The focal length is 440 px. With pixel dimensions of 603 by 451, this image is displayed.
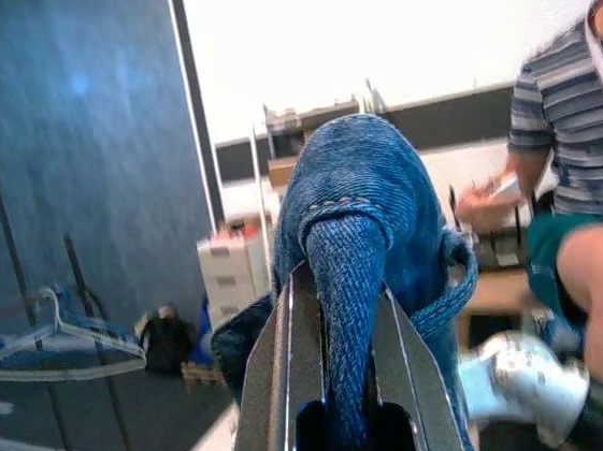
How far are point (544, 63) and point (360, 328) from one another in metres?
1.035

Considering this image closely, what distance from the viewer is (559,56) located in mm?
874

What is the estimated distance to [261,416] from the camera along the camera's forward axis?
2.53 inches

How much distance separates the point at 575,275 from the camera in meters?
0.751

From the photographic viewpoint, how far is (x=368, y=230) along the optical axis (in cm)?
7.9

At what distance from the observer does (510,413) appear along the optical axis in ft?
1.126

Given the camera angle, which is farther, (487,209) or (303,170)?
(487,209)

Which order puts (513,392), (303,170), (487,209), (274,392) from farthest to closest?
(487,209) > (513,392) > (303,170) > (274,392)

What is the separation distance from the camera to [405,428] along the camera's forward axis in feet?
0.213

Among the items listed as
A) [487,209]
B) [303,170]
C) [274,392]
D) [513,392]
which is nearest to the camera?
[274,392]

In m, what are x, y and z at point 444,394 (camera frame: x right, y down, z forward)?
(0.023, 0.027, 0.069)

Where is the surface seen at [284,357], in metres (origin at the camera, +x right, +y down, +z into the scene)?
(-0.003, 0.021, 0.070)

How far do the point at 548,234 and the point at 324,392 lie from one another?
1.011m

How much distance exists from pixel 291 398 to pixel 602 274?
0.746 metres

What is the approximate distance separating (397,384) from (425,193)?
2.19 inches

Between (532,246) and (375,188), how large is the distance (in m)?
1.037

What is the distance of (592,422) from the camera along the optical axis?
12.77 inches

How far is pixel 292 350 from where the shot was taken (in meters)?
0.071

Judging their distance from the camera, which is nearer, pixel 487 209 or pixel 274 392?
pixel 274 392

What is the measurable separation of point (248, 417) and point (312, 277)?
0.101 feet

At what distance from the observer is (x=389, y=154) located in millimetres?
100

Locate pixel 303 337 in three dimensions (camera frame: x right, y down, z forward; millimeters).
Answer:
(0, 19, 74)

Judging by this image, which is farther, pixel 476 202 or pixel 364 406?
pixel 476 202
